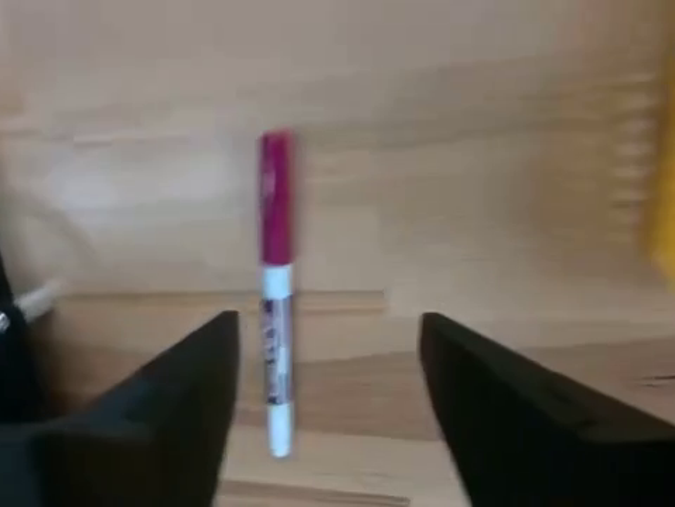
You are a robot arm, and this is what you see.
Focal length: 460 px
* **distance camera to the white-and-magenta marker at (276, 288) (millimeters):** 171
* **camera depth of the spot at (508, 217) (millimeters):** 159
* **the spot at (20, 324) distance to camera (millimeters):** 183
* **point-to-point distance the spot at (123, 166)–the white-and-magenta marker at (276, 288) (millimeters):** 77
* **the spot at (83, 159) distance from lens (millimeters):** 172
